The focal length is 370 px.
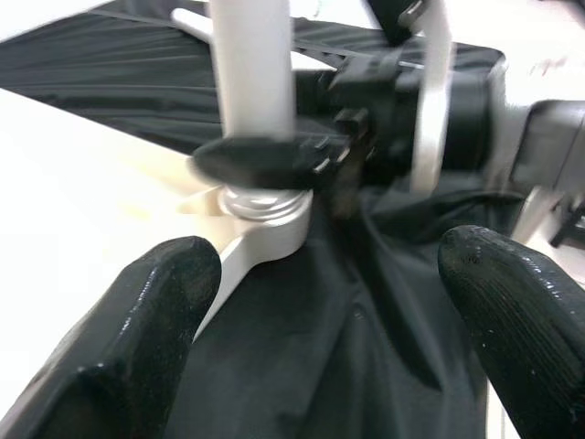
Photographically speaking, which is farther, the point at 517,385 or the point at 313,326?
the point at 313,326

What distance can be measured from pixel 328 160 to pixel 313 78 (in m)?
0.06

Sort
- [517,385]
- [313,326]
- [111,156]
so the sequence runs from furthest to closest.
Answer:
[111,156] → [313,326] → [517,385]

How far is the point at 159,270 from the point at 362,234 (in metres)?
0.16

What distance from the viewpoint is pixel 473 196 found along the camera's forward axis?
0.25 metres

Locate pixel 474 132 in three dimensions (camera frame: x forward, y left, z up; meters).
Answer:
(0.150, -0.076, 0.037)

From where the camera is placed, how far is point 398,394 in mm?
159

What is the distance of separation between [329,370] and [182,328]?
10.9cm

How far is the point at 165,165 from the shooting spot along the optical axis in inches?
9.64

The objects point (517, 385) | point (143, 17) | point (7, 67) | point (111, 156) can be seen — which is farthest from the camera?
point (143, 17)

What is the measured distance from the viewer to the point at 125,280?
2.72 inches

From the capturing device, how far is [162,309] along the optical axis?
0.223ft

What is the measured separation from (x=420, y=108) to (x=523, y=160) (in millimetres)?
50

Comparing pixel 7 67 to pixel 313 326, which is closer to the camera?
pixel 313 326

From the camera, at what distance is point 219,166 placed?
0.17 m

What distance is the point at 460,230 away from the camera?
0.311ft

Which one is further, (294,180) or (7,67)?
(7,67)

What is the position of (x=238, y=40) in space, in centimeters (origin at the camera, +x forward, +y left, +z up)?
(15.8, 2.4, 7.8)

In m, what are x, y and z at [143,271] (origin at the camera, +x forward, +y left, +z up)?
(0.072, 0.029, -0.010)

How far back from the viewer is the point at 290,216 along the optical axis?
194mm

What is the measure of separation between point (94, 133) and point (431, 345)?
0.26m

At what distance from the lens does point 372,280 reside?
0.655ft

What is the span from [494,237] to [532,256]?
12mm
